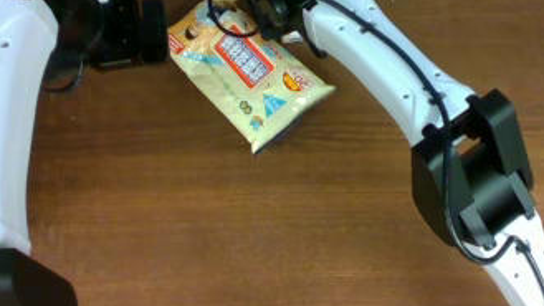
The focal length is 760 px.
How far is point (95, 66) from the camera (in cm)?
69.6
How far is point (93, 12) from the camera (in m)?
0.642
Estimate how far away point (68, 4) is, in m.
0.572
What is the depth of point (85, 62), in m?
0.691
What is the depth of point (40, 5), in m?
0.513
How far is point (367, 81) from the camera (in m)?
0.678
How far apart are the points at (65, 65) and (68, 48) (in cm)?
4.7
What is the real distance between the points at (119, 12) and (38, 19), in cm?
19.0
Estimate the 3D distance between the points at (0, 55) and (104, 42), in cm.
19.9
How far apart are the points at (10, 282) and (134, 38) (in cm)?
31.7
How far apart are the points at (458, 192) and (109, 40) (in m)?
0.341
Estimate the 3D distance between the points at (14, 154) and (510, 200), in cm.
39.9
